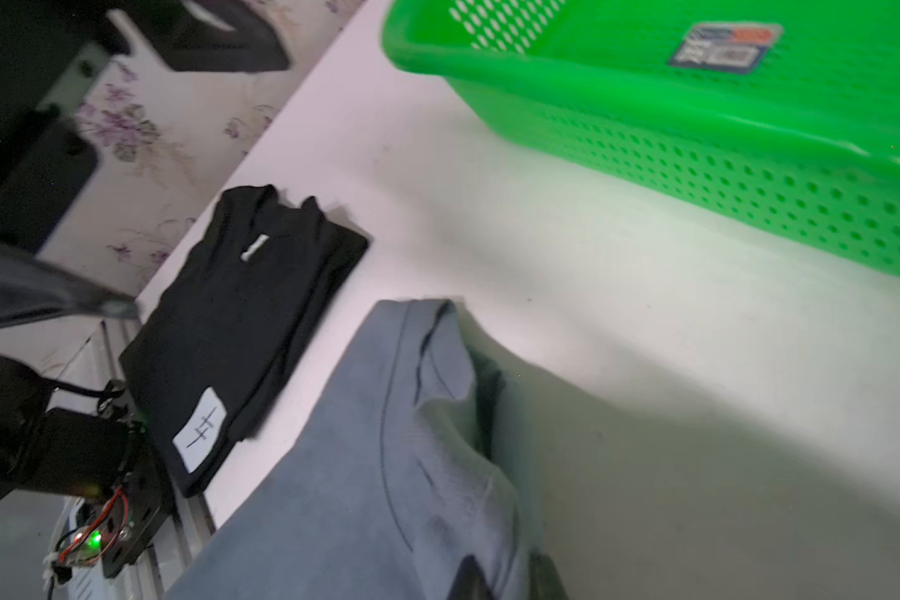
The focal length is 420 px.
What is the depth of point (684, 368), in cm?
19.1
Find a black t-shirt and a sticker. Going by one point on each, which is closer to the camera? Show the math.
Black t-shirt: pixel (212, 356), depth: about 37.2 cm
Sticker: pixel (195, 440), depth: about 33.8 cm
Depths: 33.8 < 37.2
Closer: sticker
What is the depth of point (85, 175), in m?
0.157
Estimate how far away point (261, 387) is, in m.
0.326
